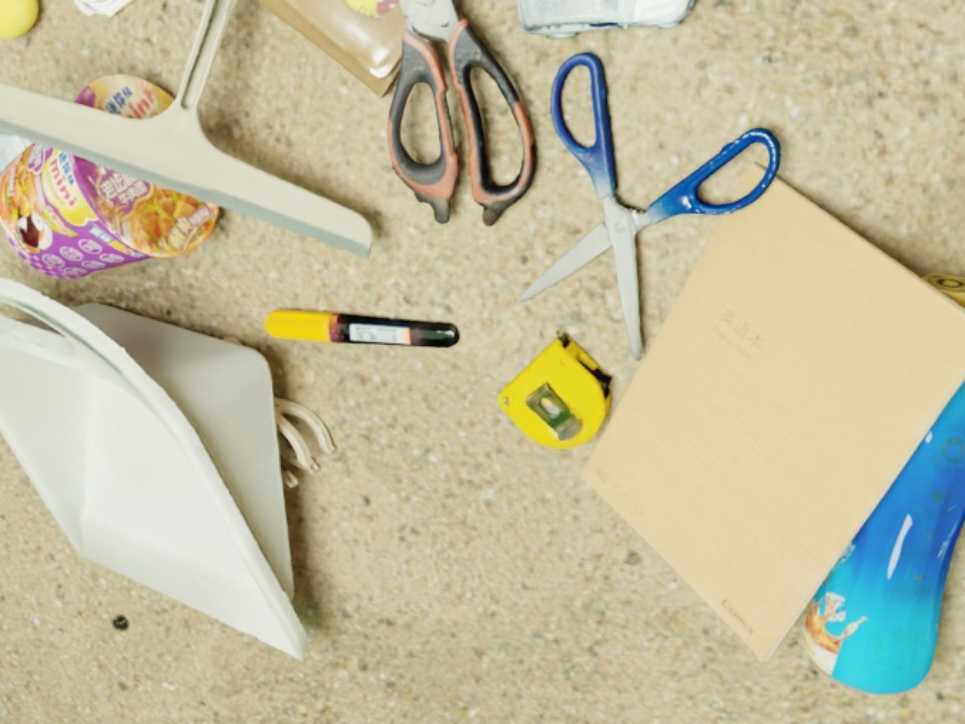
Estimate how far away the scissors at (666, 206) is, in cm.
69.3
